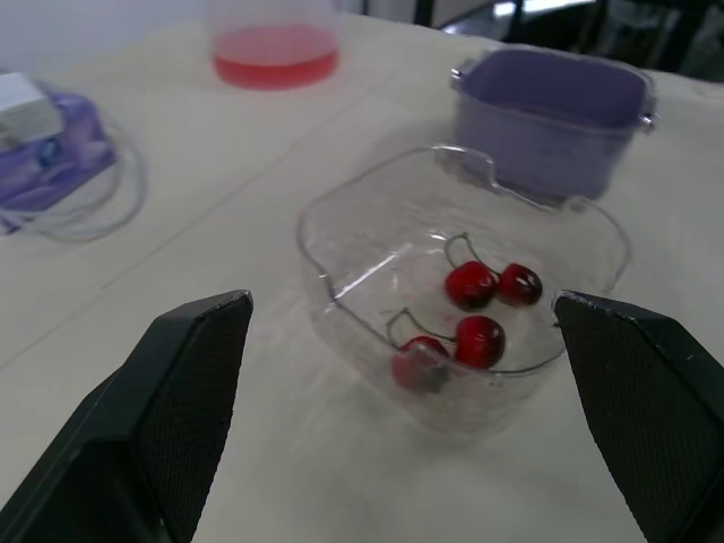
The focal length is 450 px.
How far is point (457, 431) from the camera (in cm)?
23.0
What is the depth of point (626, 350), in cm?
7.5
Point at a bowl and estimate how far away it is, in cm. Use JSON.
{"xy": [380, 240], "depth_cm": 33.0}
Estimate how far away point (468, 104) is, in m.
0.358
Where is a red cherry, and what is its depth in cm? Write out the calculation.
Pixel: (481, 336)
Endpoints: (479, 368), (482, 316)
Apparent size = √((482 − 479)² + (368 − 316)²) = 52 px
True size ≈ 2.9 cm
Distance = focal length × true size / apparent size = 450 × 2.9 / 52 = 25.1 cm
